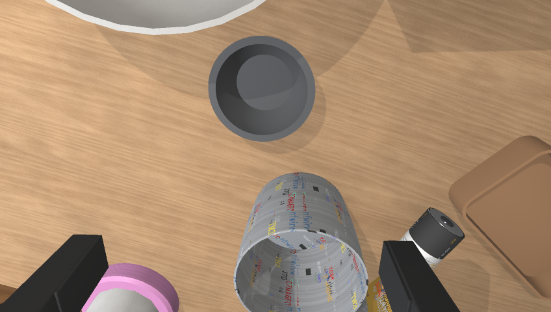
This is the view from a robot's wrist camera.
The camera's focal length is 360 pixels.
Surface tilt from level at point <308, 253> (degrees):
84
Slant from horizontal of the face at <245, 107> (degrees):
60
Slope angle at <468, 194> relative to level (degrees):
90
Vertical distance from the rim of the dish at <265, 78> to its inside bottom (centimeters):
2.4
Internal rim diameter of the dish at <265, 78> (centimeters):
6.0
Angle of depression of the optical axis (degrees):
65
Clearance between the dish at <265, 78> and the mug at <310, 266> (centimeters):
3.8
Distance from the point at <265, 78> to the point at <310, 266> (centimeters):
15.8
